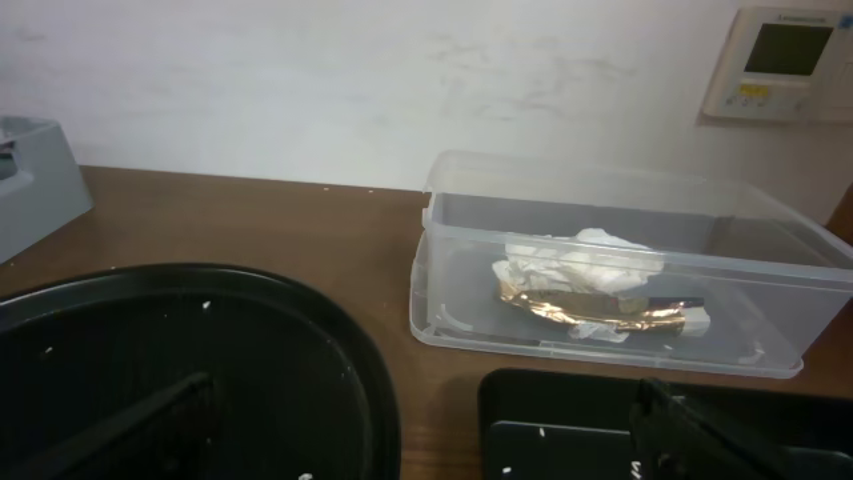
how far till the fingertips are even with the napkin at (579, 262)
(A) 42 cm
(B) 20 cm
B
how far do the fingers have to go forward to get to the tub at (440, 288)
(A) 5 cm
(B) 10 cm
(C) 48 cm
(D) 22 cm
D
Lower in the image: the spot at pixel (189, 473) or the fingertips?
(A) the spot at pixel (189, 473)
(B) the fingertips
A
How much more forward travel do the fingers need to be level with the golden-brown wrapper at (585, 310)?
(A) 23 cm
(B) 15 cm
A
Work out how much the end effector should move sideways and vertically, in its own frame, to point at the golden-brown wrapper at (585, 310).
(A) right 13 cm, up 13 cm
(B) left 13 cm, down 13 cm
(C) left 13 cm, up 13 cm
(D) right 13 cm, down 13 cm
D
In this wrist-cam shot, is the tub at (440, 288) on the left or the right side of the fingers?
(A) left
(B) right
B
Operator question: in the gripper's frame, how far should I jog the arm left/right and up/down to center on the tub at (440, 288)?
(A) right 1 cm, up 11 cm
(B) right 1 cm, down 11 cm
B
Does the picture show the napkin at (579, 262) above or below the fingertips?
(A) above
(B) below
A
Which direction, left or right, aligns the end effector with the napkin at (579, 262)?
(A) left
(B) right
B
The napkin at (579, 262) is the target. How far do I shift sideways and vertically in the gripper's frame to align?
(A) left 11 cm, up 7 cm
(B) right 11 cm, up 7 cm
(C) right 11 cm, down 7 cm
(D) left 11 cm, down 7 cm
C
